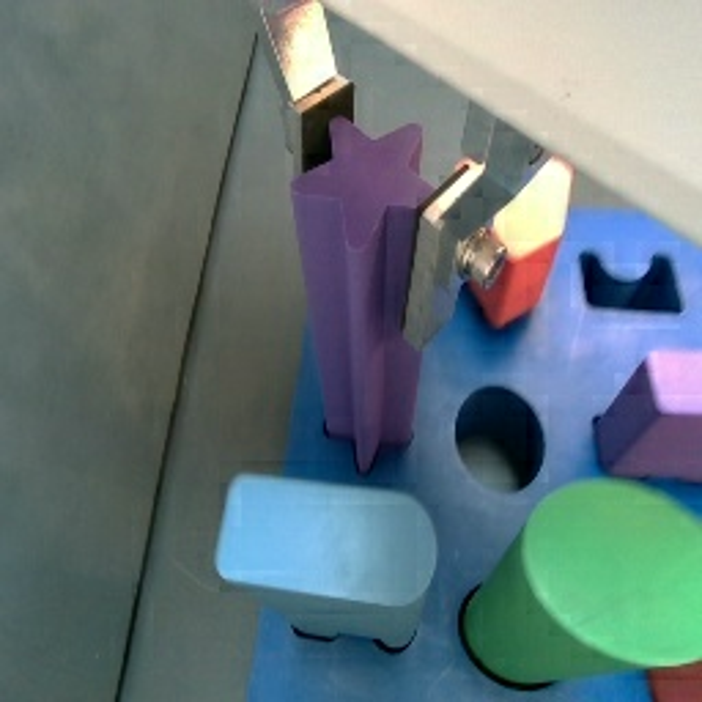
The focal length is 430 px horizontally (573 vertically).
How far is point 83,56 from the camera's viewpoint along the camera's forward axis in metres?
0.307

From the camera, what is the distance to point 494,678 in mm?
161

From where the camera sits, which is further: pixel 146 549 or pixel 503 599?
pixel 146 549

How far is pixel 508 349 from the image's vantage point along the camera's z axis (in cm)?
23.2

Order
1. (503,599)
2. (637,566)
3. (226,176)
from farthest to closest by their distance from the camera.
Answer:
(226,176) → (503,599) → (637,566)

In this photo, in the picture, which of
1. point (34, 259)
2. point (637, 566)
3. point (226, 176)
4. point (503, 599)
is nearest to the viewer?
point (637, 566)

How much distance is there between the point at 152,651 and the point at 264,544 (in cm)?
18.3

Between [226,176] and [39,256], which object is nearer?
[39,256]

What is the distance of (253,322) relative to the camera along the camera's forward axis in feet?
1.046

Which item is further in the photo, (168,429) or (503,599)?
(168,429)

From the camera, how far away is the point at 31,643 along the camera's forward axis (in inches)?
8.10

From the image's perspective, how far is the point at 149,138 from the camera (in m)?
0.330

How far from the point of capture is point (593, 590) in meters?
0.094

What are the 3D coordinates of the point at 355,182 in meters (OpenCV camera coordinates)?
(0.004, -0.038, 0.128)

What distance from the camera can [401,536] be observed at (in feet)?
0.334

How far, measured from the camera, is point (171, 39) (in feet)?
1.214

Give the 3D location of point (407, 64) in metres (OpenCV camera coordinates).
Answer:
(0.064, -0.214, 0.421)

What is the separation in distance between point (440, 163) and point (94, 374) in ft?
0.941

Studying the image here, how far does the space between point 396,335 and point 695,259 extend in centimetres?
20.4

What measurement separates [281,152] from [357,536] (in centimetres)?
33.9

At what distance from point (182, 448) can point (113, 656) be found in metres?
0.095

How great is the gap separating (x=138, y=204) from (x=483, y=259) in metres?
0.278

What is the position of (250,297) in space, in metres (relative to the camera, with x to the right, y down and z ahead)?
(-0.070, -0.032, 0.328)
